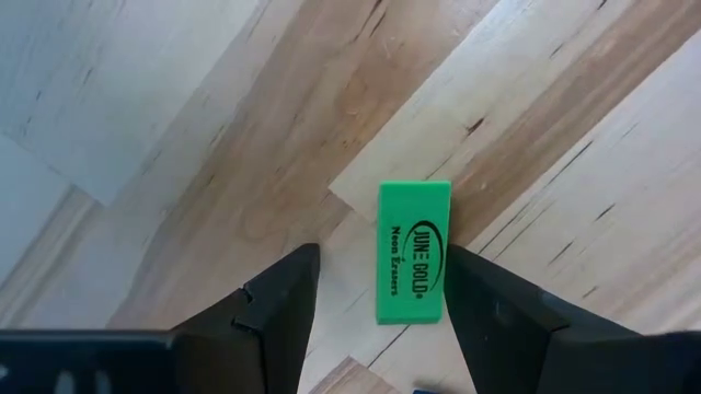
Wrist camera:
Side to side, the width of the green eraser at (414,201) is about 0.019 metres.
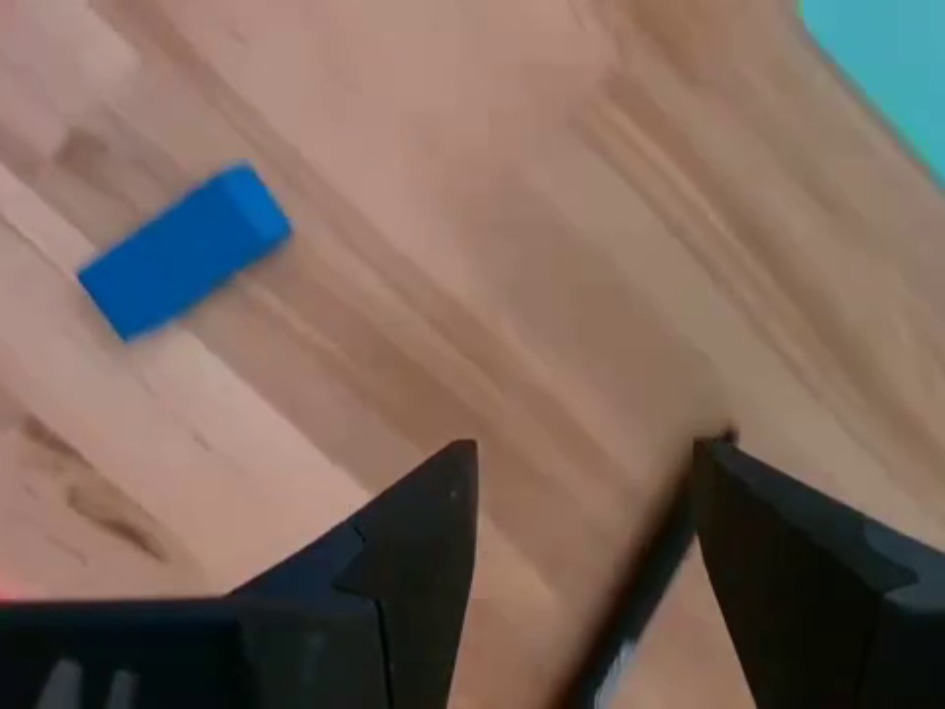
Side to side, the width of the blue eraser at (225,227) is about 0.022 metres.
